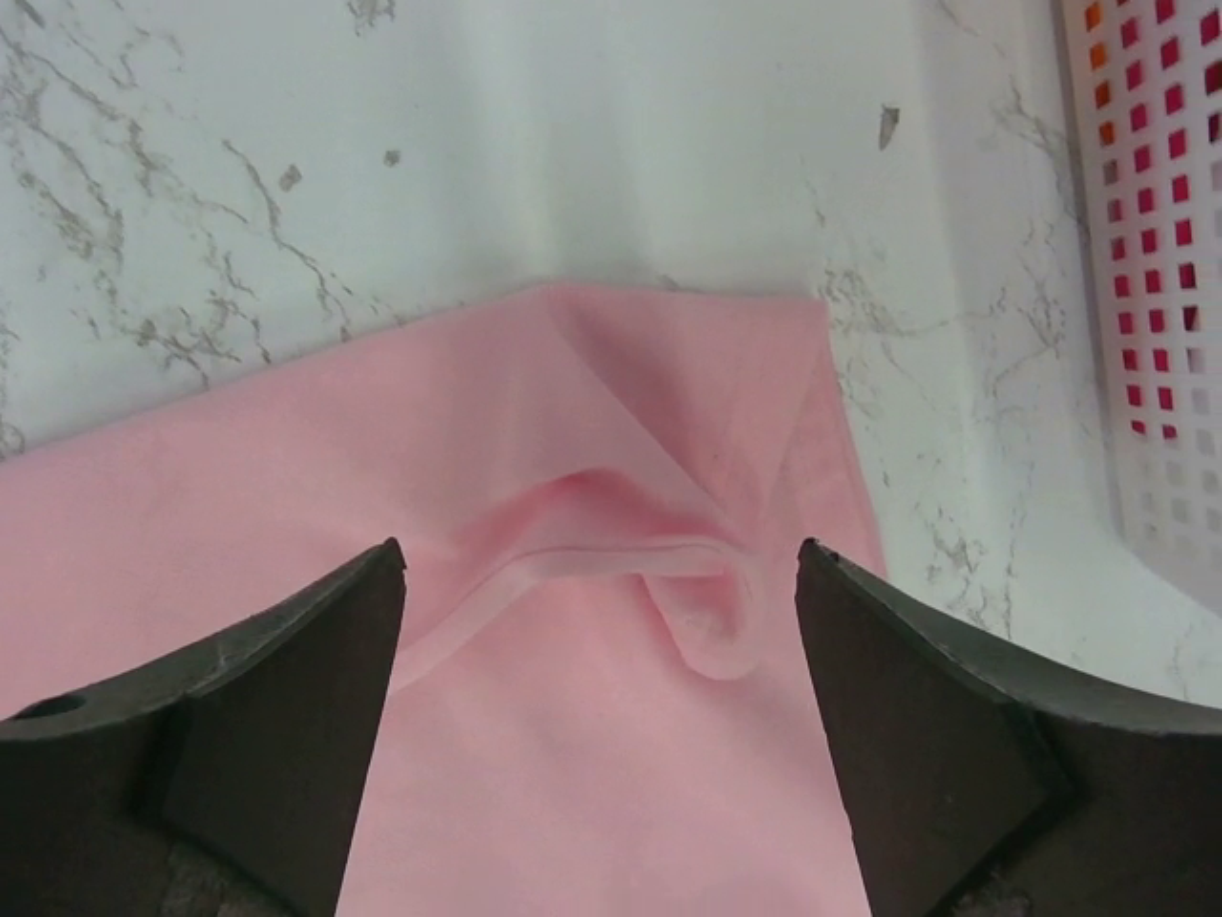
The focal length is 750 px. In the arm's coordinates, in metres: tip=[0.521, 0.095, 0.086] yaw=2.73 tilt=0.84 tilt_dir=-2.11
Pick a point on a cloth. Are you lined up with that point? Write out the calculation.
Cloth: at (600, 469)
Spot straight below the gripper: (571, 528)
Error right in the image ~ 0.008 m
Error up in the image ~ 0.016 m
Image right, in the arm's axes = (cos(yaw), sin(yaw)) = (cos(2.73), sin(2.73)) = (-0.916, 0.400)
Image up, in the arm's axes = (-sin(yaw), cos(yaw)) = (-0.400, -0.916)
Move = error right * image right + error up * image up = 0.008 * (-0.916, 0.400) + 0.016 * (-0.400, -0.916) = (-0.014, -0.011) m
New position = tip + move = (0.521, 0.095) + (-0.014, -0.011) = (0.507, 0.084) m
Distance to move = sqrt((-0.014)**2 + (-0.011)**2) = 0.018 m
Lined up (within 0.02 m)? 0.018 < 0.02, so yes
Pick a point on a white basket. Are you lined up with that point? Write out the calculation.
White basket: at (1142, 56)
Spot straight below the gripper: (571, 528)
Error right in the image ~ 0.141 m
Error up in the image ~ 0.118 m
Image right, in the arm's axes = (cos(yaw), sin(yaw)) = (cos(2.73), sin(2.73)) = (-0.916, 0.400)
Image up, in the arm's axes = (-sin(yaw), cos(yaw)) = (-0.400, -0.916)
Move = error right * image right + error up * image up = 0.141 * (-0.916, 0.400) + 0.118 * (-0.400, -0.916) = (-0.176, -0.052) m
New position = tip + move = (0.521, 0.095) + (-0.176, -0.052) = (0.345, 0.043) m
Distance to move = sqrt((-0.176)**2 + (-0.052)**2) = 0.184 m
Lined up (within 0.02 m)? 0.184 >= 0.02, so no
